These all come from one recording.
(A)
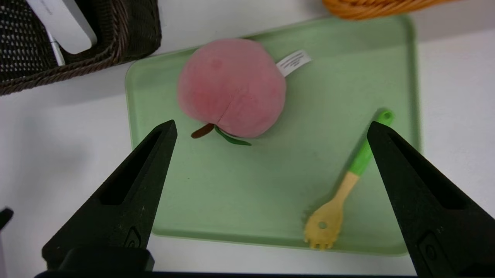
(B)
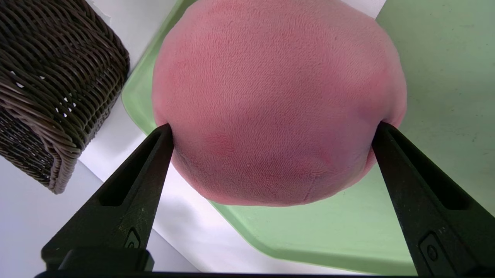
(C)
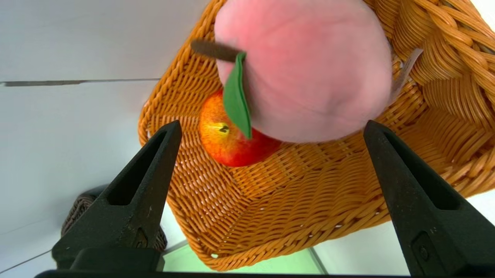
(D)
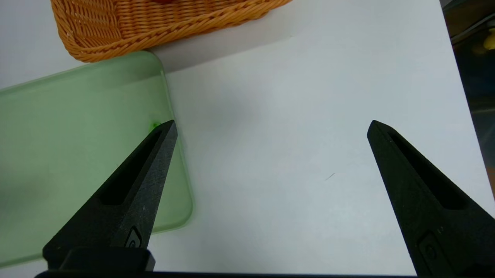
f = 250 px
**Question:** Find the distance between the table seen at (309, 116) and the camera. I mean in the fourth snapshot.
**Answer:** 359 millimeters

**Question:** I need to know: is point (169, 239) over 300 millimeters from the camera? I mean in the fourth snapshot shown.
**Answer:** Yes

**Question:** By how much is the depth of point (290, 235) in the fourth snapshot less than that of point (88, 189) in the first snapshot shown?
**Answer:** 88 millimeters

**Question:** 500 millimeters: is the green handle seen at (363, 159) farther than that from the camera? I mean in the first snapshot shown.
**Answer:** No

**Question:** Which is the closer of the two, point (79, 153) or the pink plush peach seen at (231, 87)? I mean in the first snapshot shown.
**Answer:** The pink plush peach seen at (231, 87)

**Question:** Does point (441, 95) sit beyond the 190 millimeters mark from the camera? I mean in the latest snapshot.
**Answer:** Yes

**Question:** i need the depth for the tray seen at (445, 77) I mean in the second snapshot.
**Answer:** 113 millimeters

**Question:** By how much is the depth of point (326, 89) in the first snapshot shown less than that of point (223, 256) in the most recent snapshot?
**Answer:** 73 millimeters

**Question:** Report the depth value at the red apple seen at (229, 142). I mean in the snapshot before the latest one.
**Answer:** 227 millimeters

